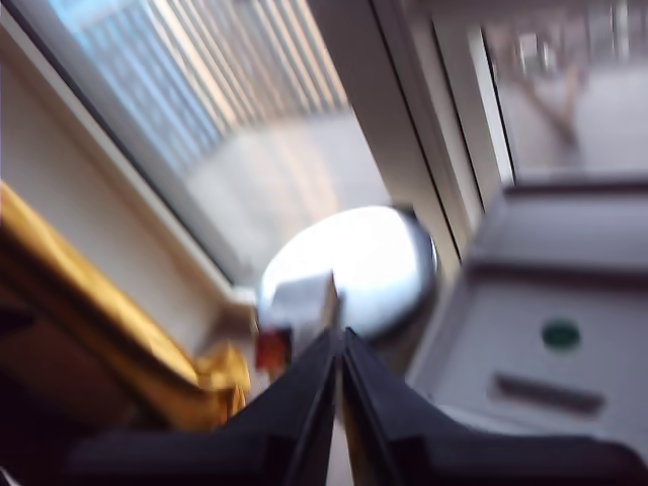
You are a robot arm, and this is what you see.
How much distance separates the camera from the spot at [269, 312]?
around 70.7 cm
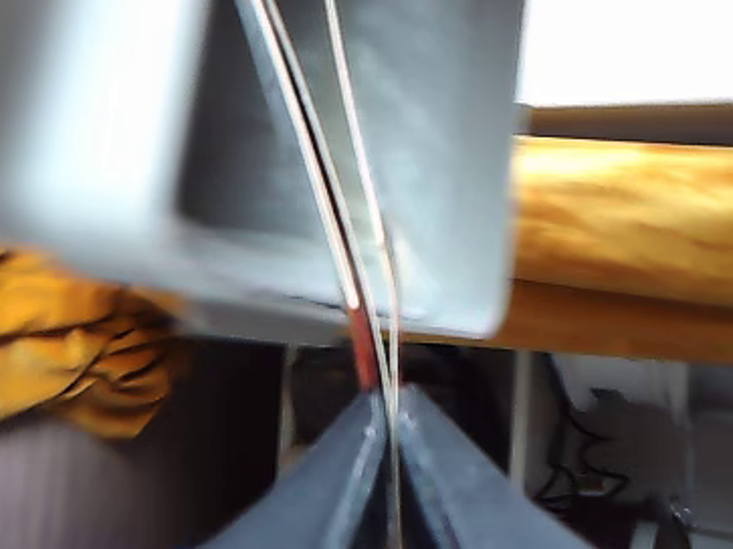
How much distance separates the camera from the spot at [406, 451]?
around 11.3 cm
